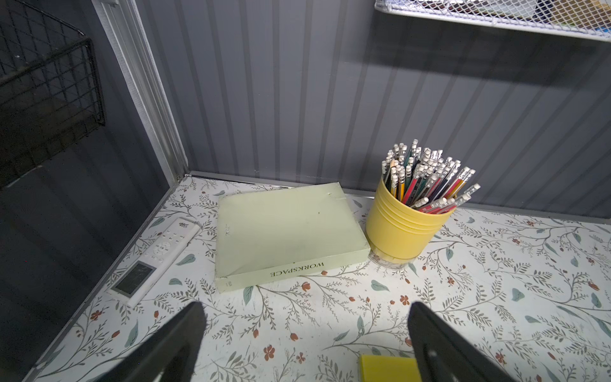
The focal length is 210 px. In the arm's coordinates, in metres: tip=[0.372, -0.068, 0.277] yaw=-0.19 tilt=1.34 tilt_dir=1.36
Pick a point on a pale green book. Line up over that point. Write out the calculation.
Pale green book: at (289, 232)
Going straight down, the gripper lands: below the picture
Gap right in the picture ≈ -0.007 m
Gap up in the picture ≈ 0.219 m
Picture right, in the arm's axes = (cos(yaw), sin(yaw)) = (cos(-0.19), sin(-0.19)) = (0.982, -0.189)
Picture up, in the arm's axes = (-sin(yaw), cos(yaw)) = (0.189, 0.982)
Move = gap right × picture right + gap up × picture up = -0.007 × (0.982, -0.189) + 0.219 × (0.189, 0.982) = (0.035, 0.216) m
Goal = tip + move = (0.372, -0.068) + (0.035, 0.216) = (0.407, 0.148) m
Distance to move = √(0.035² + 0.216²) = 0.219 m
Lined up already (within 0.02 m)? 0.219 ≥ 0.02, so no
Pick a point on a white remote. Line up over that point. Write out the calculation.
White remote: at (138, 279)
Going straight down, the gripper lands: below the picture
Gap right in the picture ≈ -0.244 m
Gap up in the picture ≈ 0.134 m
Picture right, in the arm's axes = (cos(yaw), sin(yaw)) = (cos(-0.19), sin(-0.19)) = (0.982, -0.189)
Picture up, in the arm's axes = (-sin(yaw), cos(yaw)) = (0.189, 0.982)
Move = gap right × picture right + gap up × picture up = -0.244 × (0.982, -0.189) + 0.134 × (0.189, 0.982) = (-0.214, 0.178) m
Goal = tip + move = (0.372, -0.068) + (-0.214, 0.178) = (0.158, 0.110) m
Distance to move = √((-0.214)² + 0.178²) = 0.278 m
Lined up already (within 0.02 m)? 0.278 ≥ 0.02, so no
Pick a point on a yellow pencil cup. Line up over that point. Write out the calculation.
Yellow pencil cup: at (399, 228)
Going straight down, the gripper lands: below the picture
Gap right in the picture ≈ 0.163 m
Gap up in the picture ≈ 0.179 m
Picture right, in the arm's axes = (cos(yaw), sin(yaw)) = (cos(-0.19), sin(-0.19)) = (0.982, -0.189)
Picture up, in the arm's axes = (-sin(yaw), cos(yaw)) = (0.189, 0.982)
Move = gap right × picture right + gap up × picture up = 0.163 × (0.982, -0.189) + 0.179 × (0.189, 0.982) = (0.194, 0.145) m
Goal = tip + move = (0.372, -0.068) + (0.194, 0.145) = (0.566, 0.077) m
Distance to move = √(0.194² + 0.145²) = 0.242 m
Lined up already (within 0.02 m)? 0.242 ≥ 0.02, so no
